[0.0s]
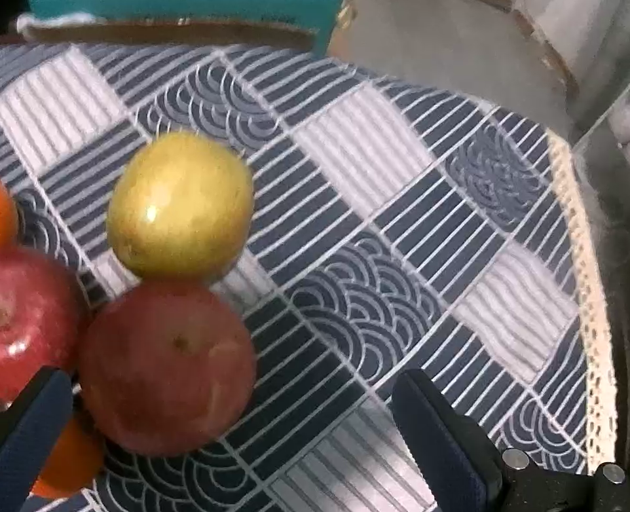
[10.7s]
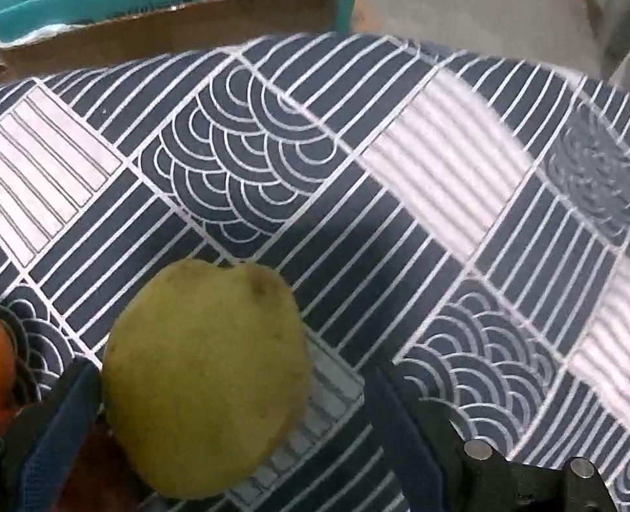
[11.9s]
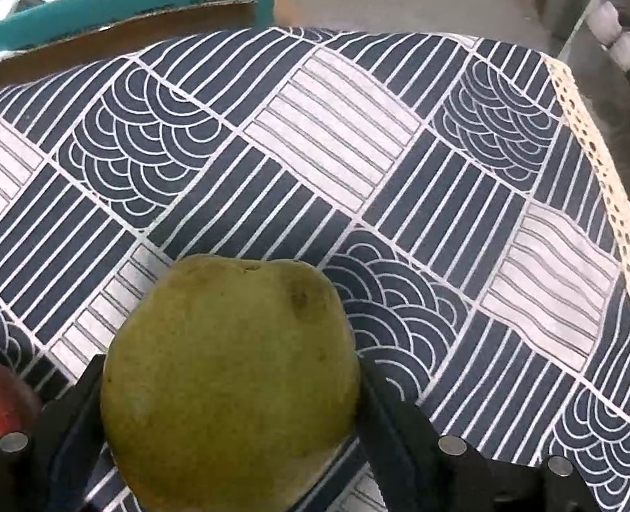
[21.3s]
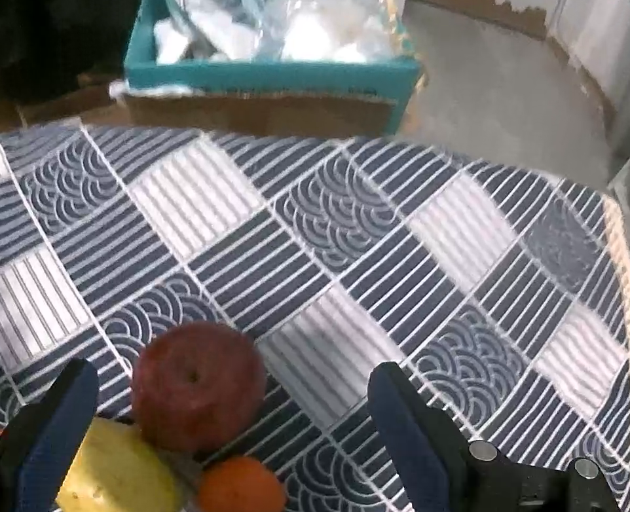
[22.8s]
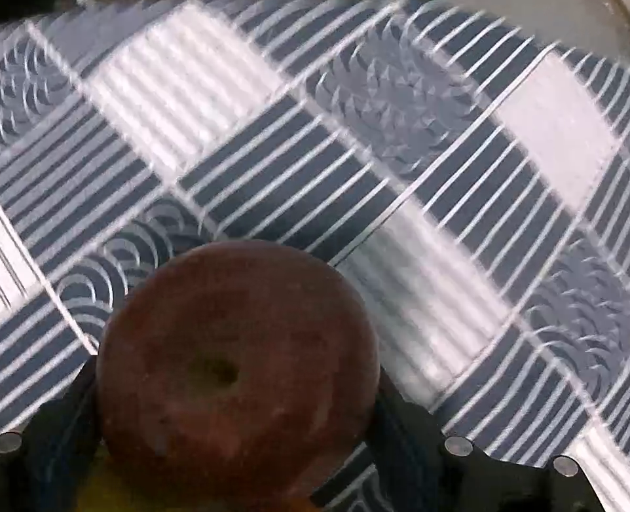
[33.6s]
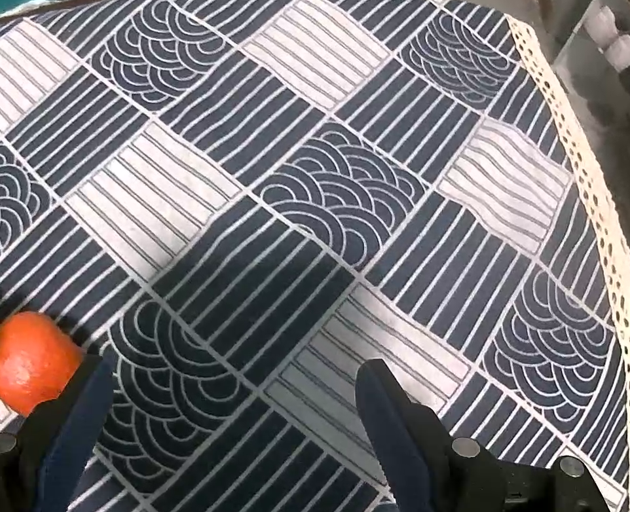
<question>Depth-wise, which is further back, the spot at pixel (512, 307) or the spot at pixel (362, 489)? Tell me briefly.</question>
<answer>Farther: the spot at pixel (512, 307)</answer>
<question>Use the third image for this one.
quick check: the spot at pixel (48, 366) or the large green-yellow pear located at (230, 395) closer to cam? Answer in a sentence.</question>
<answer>Pretty sure it's the large green-yellow pear located at (230, 395).</answer>
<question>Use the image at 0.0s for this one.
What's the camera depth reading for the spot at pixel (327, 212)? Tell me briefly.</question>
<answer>0.244 m from the camera.</answer>
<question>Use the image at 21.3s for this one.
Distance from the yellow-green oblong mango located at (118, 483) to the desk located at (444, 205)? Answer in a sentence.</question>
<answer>That's roughly 0.288 m.</answer>
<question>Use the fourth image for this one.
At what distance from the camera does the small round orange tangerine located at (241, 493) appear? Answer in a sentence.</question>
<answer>That's 0.175 m.</answer>
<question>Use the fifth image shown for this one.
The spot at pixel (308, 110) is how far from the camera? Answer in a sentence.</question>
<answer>The depth is 0.184 m.</answer>
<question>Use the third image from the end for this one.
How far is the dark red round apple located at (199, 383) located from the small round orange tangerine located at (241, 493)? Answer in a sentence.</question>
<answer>My estimate is 0.062 m.</answer>
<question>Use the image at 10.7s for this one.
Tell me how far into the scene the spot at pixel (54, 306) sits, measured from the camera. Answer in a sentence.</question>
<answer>I'd estimate 0.154 m.</answer>
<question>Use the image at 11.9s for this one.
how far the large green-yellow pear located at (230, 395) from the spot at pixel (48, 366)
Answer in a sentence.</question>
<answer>It comes to 0.130 m.</answer>
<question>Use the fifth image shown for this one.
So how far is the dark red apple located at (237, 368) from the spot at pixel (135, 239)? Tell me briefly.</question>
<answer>0.101 m or so.</answer>
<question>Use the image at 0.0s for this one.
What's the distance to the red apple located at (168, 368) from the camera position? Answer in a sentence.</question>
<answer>It's 0.132 m away.</answer>
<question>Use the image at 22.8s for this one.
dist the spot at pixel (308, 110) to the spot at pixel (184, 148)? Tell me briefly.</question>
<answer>Roughly 0.061 m.</answer>
